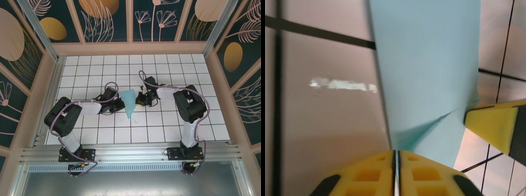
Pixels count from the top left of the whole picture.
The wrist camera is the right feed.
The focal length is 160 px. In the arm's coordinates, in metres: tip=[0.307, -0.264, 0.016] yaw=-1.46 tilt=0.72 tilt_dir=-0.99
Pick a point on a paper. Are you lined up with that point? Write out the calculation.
Paper: pixel (427, 69)
Spot straight below the gripper: (389, 152)
Offset right in the picture ≈ 0.032 m
Offset up in the picture ≈ 0.051 m
Picture right, in the arm's axes = (cos(yaw), sin(yaw)) = (cos(-1.46), sin(-1.46)) = (0.111, -0.994)
Picture up, in the arm's axes = (-sin(yaw), cos(yaw)) = (0.994, 0.111)
Move = offset right × picture right + offset up × picture up = 0.032 × (0.111, -0.994) + 0.051 × (0.994, 0.111) = (0.054, -0.026) m
Goal = tip + move = (0.307, -0.264) + (0.054, -0.026) = (0.361, -0.290) m
Distance to move = √(0.054² + (-0.026)²) = 0.060 m
Lined up (within 0.02 m)? 0.060 ≥ 0.02, so no
